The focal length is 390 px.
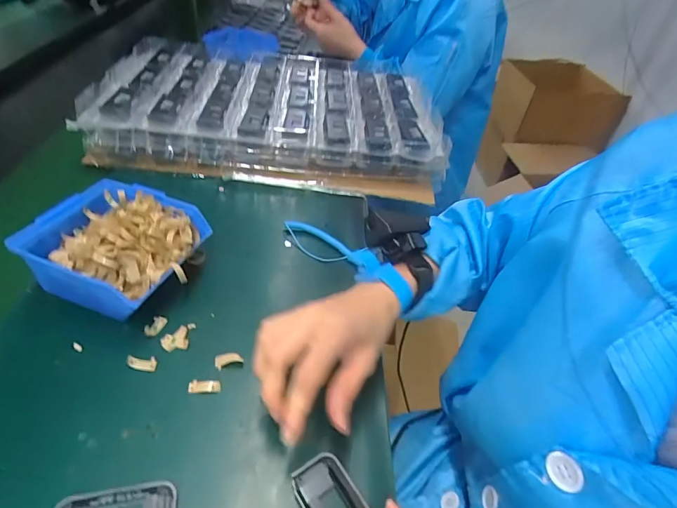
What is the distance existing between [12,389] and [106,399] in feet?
0.28

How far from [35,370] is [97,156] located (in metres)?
0.33

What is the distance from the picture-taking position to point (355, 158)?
0.57m

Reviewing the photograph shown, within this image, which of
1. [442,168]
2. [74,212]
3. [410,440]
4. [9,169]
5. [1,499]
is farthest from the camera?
[9,169]

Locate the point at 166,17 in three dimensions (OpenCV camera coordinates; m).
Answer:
(-0.440, -0.603, 1.006)

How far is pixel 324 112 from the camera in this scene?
60.3 centimetres

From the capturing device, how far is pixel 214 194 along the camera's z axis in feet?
1.82

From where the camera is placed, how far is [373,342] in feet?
1.02

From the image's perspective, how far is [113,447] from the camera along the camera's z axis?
29.6cm

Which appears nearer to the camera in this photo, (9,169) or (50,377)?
(50,377)

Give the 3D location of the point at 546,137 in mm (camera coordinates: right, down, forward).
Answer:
(902, -505, 1713)

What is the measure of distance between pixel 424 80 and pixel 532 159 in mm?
1196

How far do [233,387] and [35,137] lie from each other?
4.220 feet

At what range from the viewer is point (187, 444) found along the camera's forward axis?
304 millimetres

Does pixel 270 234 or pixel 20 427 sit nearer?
pixel 20 427

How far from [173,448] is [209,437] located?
2.6cm

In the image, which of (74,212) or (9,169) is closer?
(74,212)

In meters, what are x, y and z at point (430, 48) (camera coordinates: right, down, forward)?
(0.178, -0.398, 0.765)

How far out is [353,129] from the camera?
2.046 ft

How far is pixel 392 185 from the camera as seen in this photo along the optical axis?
23.26 inches

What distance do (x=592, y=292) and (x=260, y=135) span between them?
44.5 cm

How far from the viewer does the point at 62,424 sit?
0.30m

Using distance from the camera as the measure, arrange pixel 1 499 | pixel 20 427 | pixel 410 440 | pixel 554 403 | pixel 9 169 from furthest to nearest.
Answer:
pixel 9 169 > pixel 410 440 > pixel 20 427 > pixel 1 499 > pixel 554 403
